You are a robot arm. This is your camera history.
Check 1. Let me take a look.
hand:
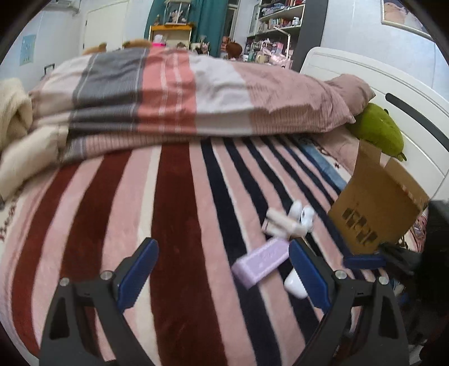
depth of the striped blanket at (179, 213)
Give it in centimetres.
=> 27.6 centimetres
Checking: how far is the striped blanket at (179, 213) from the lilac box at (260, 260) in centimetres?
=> 14.8 centimetres
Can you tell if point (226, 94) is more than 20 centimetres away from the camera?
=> yes
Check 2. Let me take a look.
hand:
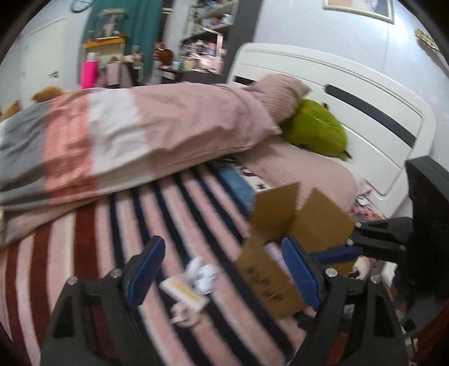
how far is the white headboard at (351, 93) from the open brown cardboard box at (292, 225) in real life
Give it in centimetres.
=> 74.3 centimetres
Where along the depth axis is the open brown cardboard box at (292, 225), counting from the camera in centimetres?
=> 36.2 centimetres
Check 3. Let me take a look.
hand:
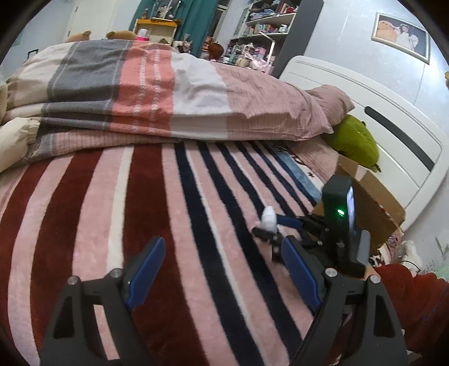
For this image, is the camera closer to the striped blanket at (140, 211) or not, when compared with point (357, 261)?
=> no
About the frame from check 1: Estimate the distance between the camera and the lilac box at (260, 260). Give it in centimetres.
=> 20.8 centimetres
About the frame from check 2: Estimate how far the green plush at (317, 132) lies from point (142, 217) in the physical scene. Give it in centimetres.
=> 69.0 centimetres
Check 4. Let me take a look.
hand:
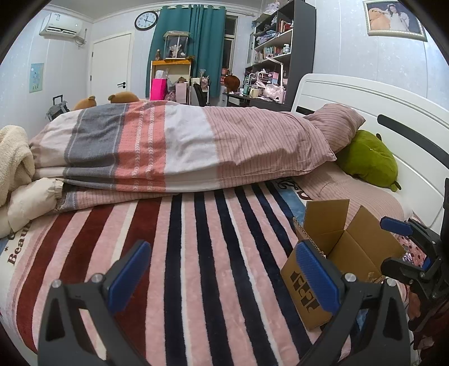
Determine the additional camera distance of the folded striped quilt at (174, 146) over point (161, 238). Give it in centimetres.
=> 12.3 centimetres
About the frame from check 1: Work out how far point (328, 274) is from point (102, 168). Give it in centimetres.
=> 42.5 centimetres
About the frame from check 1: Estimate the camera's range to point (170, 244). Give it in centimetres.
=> 23.0 centimetres
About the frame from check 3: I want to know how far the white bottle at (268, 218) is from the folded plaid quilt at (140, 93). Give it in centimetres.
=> 40.6 centimetres
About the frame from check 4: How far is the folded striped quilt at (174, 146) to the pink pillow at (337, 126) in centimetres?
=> 61.3 centimetres
